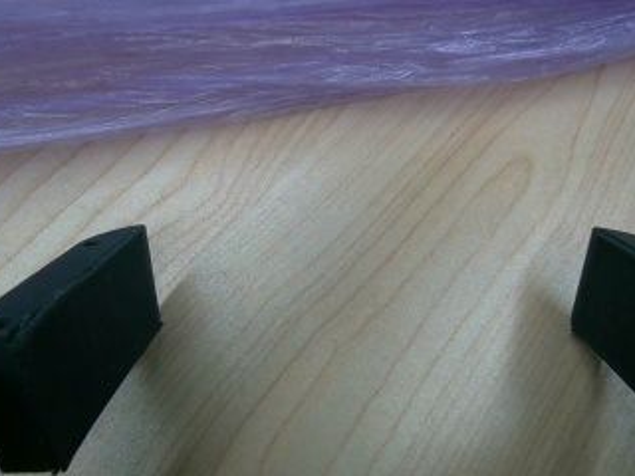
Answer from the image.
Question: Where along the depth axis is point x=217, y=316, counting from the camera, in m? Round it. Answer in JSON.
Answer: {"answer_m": 0.10}

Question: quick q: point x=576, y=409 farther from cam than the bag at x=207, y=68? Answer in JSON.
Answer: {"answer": false}

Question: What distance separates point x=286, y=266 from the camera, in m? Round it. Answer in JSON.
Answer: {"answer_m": 0.10}

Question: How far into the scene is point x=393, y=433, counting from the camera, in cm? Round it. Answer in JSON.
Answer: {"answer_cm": 9}

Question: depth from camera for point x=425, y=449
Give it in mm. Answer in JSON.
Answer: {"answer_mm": 84}

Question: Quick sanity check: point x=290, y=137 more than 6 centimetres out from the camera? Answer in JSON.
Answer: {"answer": true}

